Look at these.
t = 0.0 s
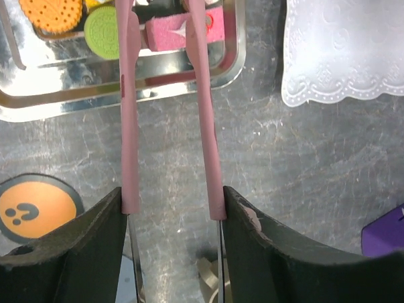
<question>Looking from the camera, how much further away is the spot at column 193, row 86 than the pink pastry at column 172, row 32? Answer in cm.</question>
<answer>About 4.6 centimeters</answer>
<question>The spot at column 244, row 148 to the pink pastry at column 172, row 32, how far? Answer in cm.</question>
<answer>About 16.0 centimeters</answer>
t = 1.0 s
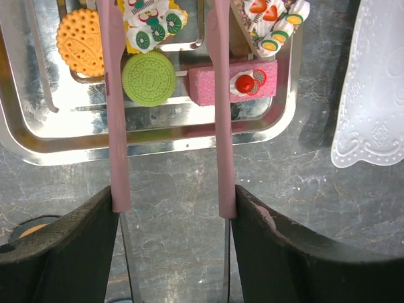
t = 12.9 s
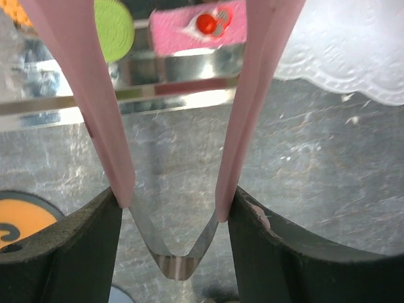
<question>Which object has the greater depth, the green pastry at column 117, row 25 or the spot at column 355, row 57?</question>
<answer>The spot at column 355, row 57</answer>
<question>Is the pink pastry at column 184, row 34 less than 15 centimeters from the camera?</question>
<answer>No</answer>
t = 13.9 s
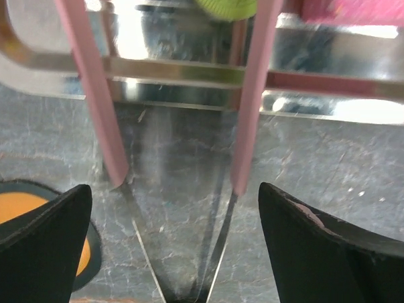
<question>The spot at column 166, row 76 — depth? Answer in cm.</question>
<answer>About 14.2 centimeters</answer>
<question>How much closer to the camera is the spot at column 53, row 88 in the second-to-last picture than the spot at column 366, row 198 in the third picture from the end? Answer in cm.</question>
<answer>13.4 centimeters</answer>
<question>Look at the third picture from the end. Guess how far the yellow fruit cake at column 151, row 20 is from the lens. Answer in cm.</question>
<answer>About 19.6 centimeters</answer>
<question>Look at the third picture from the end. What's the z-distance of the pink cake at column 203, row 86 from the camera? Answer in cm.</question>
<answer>About 22.2 centimeters</answer>
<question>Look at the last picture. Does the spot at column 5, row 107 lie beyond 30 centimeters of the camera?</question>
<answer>No</answer>
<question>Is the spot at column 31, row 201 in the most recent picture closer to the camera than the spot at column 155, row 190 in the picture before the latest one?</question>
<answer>Yes</answer>
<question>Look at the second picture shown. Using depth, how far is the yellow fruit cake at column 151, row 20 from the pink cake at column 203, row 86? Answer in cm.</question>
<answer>About 5.9 centimeters</answer>
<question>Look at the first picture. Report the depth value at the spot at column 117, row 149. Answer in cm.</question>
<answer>About 29.6 centimeters</answer>
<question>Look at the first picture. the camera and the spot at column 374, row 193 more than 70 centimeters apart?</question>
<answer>No</answer>
